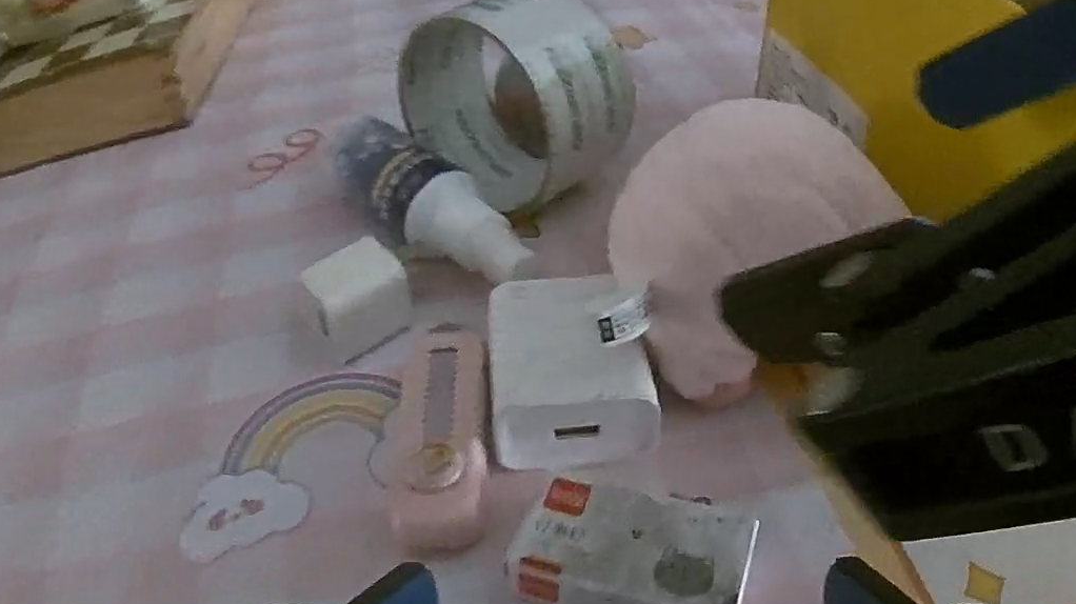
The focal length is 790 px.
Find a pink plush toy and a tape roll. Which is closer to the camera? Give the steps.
Pink plush toy: pixel (753, 182), depth ≈ 19.1 cm
Tape roll: pixel (560, 40), depth ≈ 24.9 cm
Depths: 19.1 < 24.9
Closer to the camera: pink plush toy
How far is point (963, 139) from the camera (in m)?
0.221
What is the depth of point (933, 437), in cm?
6.5
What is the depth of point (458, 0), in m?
0.474
